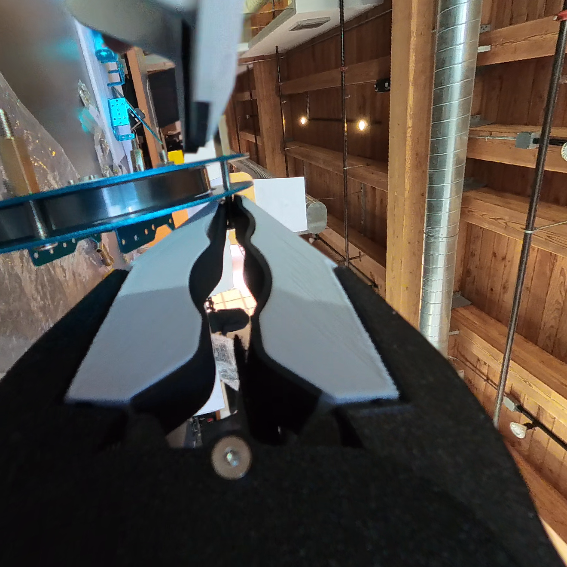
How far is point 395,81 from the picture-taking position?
2.961 m

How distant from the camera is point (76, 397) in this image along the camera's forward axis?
2.45 inches

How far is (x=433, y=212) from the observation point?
9.894ft

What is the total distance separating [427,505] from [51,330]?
0.245ft

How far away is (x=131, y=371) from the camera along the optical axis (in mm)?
67

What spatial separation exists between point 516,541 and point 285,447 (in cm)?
3.2

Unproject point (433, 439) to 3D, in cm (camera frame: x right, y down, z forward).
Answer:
(2.4, 2.5, 6.6)

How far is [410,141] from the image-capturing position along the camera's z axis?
3044 mm

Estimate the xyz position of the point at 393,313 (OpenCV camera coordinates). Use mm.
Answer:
(25, 6, 87)

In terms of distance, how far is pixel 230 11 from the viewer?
0.094 m

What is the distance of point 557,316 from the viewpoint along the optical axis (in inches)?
121.84

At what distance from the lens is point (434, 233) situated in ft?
10.122

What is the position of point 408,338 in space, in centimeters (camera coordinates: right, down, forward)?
(2.6, 1.1, 8.2)

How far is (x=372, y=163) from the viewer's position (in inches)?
185.86

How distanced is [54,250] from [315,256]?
0.313ft
